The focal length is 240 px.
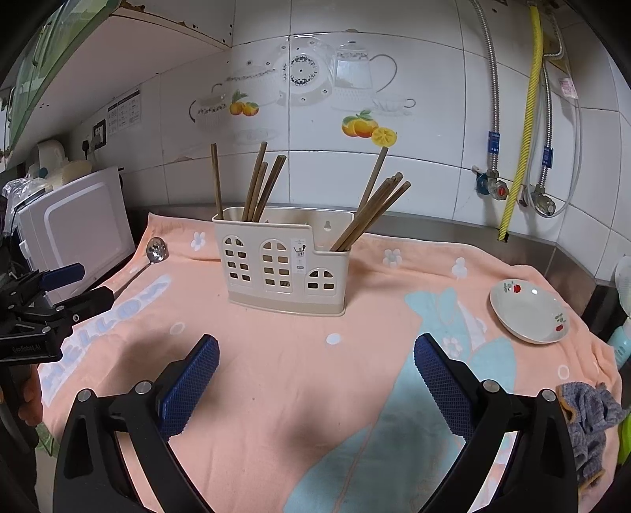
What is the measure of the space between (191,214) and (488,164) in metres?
0.64

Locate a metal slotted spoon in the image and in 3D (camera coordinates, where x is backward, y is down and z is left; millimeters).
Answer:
[152, 255], at (-496, -33, 395)

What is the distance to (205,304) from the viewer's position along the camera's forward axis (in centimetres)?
37.5

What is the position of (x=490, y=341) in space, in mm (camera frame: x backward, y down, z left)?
(-293, 114, -275)

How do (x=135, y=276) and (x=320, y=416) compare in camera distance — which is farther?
(x=135, y=276)

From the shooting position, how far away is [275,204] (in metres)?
0.48

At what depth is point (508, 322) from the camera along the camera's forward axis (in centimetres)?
30.9

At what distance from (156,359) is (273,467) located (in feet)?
0.70

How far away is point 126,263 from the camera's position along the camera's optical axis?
1.627 ft

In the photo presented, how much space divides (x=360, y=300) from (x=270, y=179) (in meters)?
0.24

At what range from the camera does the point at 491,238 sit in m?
0.40

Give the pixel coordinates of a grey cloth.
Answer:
(590, 418)

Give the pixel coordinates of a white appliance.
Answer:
[79, 229]

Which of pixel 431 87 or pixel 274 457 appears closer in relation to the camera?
pixel 274 457

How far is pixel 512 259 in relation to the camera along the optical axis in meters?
0.40

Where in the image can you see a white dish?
(529, 310)

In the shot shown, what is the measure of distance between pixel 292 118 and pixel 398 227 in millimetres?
285

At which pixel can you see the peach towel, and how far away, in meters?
(276, 375), 0.267 meters

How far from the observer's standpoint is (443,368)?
80 mm

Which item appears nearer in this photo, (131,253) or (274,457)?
(274,457)

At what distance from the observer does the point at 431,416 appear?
20.9cm

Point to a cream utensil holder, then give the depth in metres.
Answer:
(282,263), 0.324 metres

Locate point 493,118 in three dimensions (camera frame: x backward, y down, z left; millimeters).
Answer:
(-277, -265, -317)
